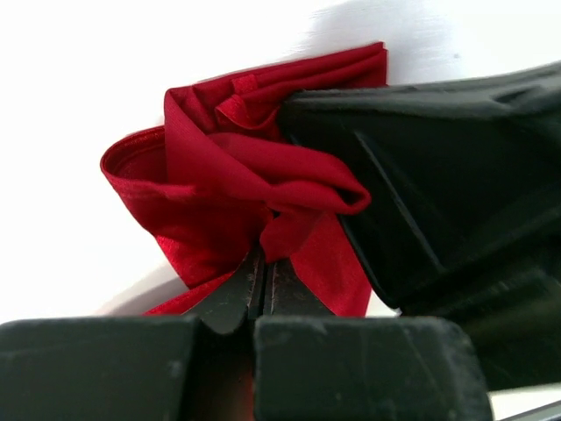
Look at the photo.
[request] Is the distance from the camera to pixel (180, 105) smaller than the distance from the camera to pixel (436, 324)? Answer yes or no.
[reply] no
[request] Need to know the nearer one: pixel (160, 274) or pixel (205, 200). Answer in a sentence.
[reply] Weighing pixel (160, 274) against pixel (205, 200) for camera distance, the nearer is pixel (205, 200).
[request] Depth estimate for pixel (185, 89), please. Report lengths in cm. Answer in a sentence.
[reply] The camera is separated from pixel (185, 89) by 12.3cm.
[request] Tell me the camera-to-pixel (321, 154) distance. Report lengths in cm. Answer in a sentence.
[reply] Measured from the camera, pixel (321, 154) is 11.4cm away.
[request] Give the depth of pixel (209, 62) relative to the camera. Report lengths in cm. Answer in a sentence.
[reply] Pixel (209, 62) has a depth from the camera of 12.3cm.
